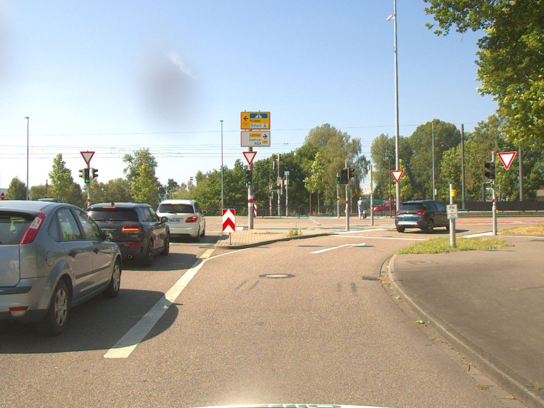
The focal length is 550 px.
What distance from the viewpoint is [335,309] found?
26.1 feet

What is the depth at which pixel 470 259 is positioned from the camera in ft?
42.6

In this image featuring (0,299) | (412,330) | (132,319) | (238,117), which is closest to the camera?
(0,299)

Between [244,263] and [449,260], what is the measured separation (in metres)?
4.98

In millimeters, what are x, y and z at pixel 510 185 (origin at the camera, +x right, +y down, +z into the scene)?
(33113, -2426, 76359)

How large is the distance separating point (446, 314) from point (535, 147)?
23.2 metres

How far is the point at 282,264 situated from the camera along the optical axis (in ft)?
45.2

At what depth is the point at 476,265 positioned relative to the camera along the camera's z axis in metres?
11.6

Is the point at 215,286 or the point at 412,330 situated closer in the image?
the point at 412,330

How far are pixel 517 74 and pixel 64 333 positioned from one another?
33.3 ft

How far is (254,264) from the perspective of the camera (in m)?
13.7

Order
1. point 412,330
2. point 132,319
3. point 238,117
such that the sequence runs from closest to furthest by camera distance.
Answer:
point 412,330 < point 132,319 < point 238,117

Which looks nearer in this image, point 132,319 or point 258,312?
point 132,319

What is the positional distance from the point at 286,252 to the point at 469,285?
828 centimetres

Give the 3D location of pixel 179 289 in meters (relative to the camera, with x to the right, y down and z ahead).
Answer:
(-1.65, 1.45, 9.74)

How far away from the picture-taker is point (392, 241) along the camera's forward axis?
69.0 ft

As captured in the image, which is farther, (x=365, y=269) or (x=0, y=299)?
(x=365, y=269)

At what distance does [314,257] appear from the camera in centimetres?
1545

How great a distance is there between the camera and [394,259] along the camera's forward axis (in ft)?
44.5

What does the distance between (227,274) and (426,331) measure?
19.4 feet

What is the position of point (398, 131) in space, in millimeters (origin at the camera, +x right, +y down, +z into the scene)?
(7628, -4186, 33098)

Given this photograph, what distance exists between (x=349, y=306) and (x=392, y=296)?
1141 mm

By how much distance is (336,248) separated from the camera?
723 inches
